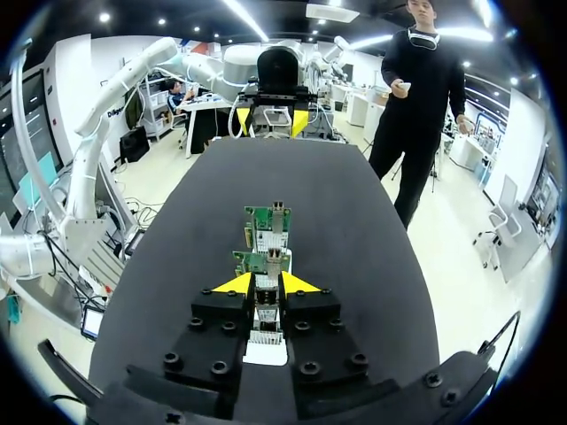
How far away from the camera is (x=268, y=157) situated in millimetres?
677

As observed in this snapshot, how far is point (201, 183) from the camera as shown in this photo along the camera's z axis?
56.0 centimetres

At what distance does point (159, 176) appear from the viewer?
6.898 ft

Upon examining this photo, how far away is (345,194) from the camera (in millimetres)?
510

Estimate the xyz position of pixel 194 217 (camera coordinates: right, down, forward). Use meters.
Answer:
(-0.200, 0.027, 0.450)

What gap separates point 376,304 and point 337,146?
67.1cm

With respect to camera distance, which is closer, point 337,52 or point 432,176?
point 337,52

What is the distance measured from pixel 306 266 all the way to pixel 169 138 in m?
3.808

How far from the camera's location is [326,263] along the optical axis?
1.144 ft

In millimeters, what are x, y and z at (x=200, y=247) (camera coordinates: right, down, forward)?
(-157, 89, 382)

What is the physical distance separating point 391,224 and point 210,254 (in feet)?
1.454

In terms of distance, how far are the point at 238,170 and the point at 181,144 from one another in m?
2.722

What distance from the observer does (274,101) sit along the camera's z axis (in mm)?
285

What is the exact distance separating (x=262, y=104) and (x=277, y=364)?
42.7 cm

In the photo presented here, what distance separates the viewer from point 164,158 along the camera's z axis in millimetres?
2504

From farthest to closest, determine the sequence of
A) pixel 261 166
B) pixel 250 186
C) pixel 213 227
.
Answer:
pixel 261 166 → pixel 250 186 → pixel 213 227

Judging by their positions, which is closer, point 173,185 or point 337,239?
point 337,239

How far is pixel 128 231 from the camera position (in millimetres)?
1311

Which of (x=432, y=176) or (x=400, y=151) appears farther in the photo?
(x=432, y=176)

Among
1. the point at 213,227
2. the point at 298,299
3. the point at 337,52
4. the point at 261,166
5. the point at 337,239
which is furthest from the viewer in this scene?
the point at 337,52

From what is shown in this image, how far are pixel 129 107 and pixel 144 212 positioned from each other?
2455mm

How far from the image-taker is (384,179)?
6.598ft

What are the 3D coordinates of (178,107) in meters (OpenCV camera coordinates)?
(-1.261, -1.330, 2.022)
